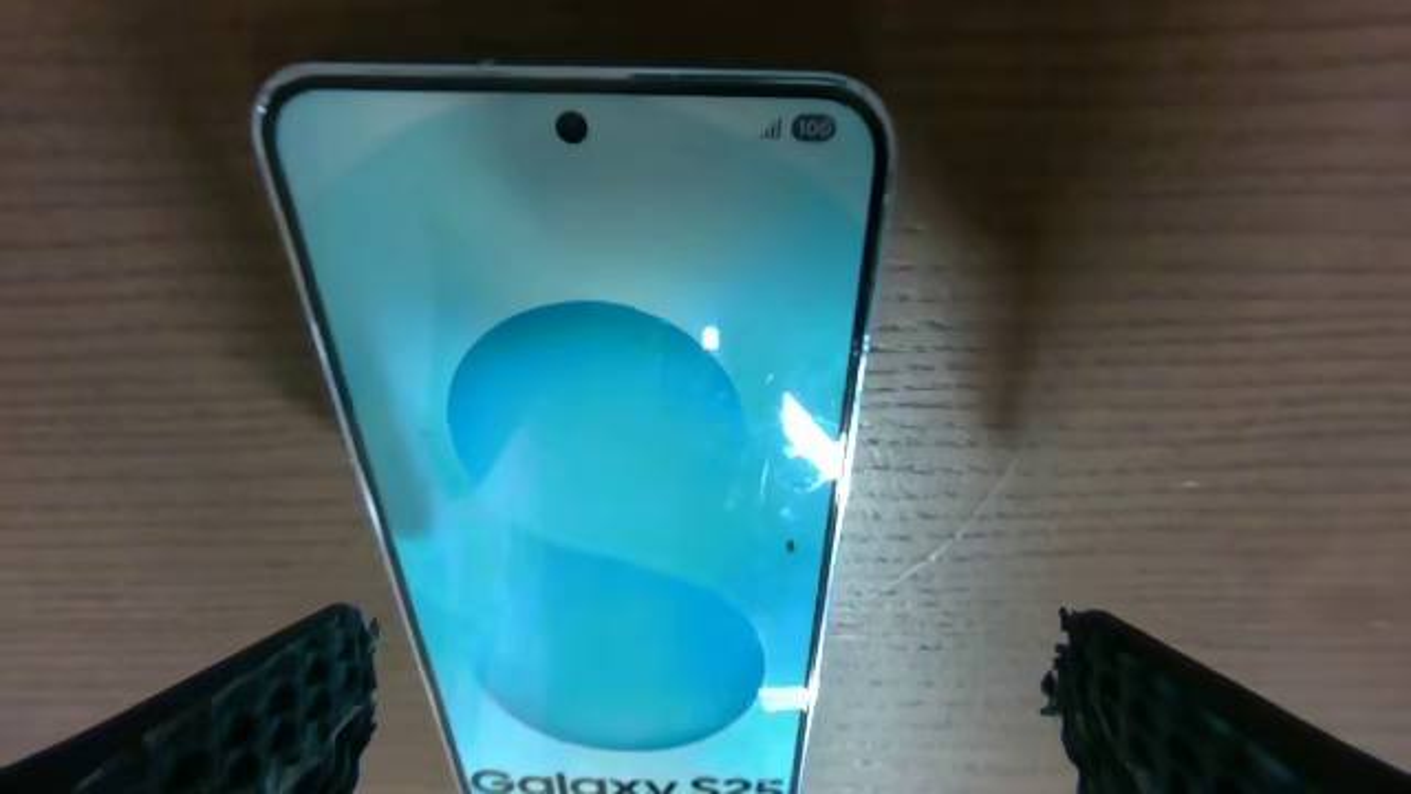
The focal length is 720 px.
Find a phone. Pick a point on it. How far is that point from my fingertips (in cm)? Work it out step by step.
Where the fingertips would meet: pixel (703, 651), depth ≈ 9.5 cm
Phone: pixel (585, 234), depth ≈ 8.2 cm
Forward = object depth - fingertip depth = 8.2 - 9.5 = -1.3 cm
Right of the fingertips ≈ -1.3 cm
Down from the fingertips ≈ -5.2 cm
Straight-line distance = sqrt(forward^2 + right^2 + down^2) = sqrt((-1.3)^2 + (-1.3)^2 + (-5.2)^2) = 5.5 cm
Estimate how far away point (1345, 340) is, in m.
0.098
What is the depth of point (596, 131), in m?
0.076
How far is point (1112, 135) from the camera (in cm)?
8.3
